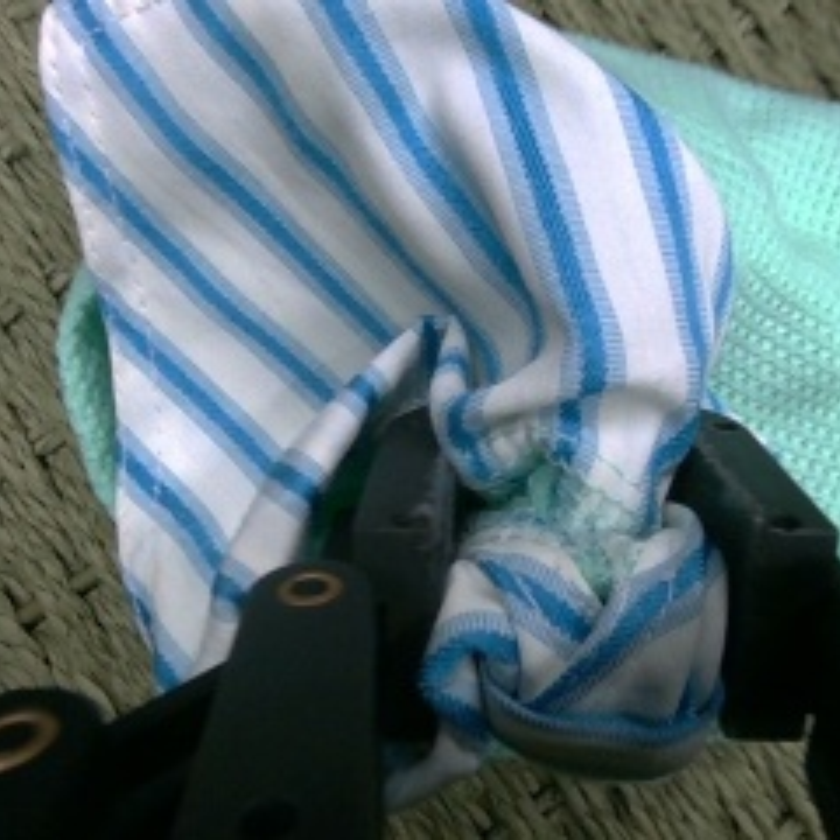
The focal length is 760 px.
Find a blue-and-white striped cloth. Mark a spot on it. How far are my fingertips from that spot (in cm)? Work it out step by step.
Where the fingertips would meet: pixel (558, 470), depth: about 11.4 cm
Blue-and-white striped cloth: pixel (320, 250), depth: about 9.6 cm
Ahead = object depth - fingertip depth = 9.6 - 11.4 = -1.8 cm
Right of the fingertips: about -3.1 cm
Down from the fingertips: about -2.9 cm
Straight-line distance = sqrt(ahead^2 + right^2 + down^2) = sqrt((-1.8)^2 + (-3.1)^2 + (-2.9)^2) = 4.6 cm
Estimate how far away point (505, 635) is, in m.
0.076
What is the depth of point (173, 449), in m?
0.096
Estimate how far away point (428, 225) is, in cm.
8.8
